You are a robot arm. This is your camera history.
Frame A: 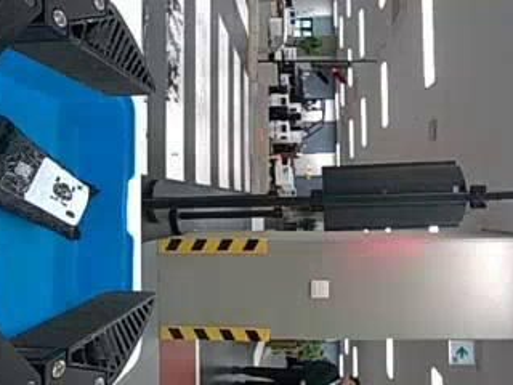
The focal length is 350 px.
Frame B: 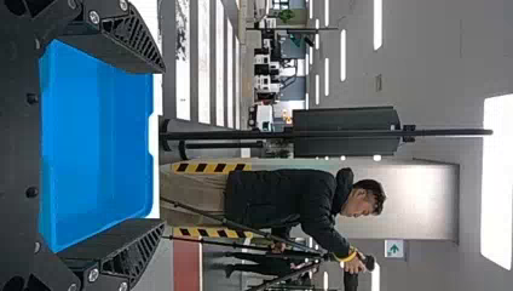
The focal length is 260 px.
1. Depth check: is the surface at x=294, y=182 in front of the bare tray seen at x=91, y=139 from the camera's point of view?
no
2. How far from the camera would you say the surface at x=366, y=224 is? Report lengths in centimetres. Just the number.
245
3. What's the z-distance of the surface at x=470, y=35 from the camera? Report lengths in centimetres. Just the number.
226
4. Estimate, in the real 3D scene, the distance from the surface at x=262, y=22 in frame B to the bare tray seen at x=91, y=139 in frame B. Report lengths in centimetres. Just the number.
843
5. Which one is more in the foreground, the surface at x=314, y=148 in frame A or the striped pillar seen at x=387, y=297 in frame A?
striped pillar seen at x=387, y=297 in frame A
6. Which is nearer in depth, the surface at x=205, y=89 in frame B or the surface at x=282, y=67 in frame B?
surface at x=205, y=89 in frame B
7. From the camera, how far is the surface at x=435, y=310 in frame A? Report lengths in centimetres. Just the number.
231
